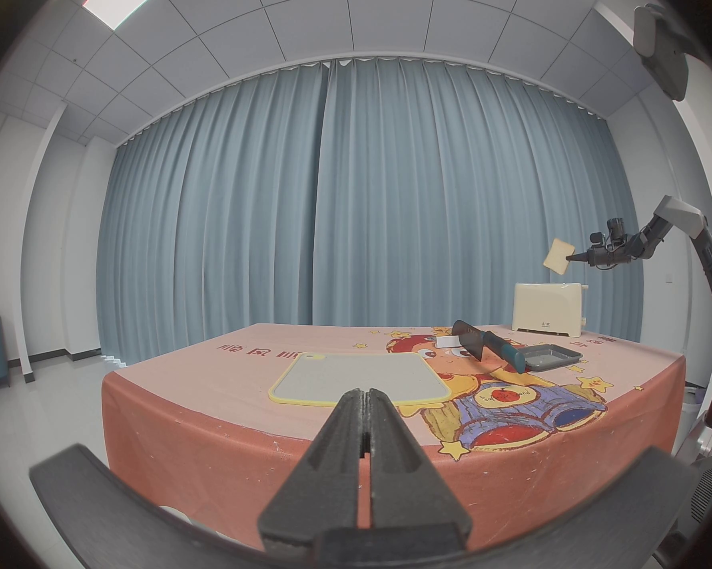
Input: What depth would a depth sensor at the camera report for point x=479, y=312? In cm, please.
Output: 114.5
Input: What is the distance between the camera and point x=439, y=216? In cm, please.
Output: 119.0
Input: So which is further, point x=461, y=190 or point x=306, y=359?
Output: point x=461, y=190
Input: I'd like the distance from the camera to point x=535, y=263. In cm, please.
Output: 113.3
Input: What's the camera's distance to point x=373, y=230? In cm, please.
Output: 122.4
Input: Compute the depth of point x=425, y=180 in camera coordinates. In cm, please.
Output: 119.7
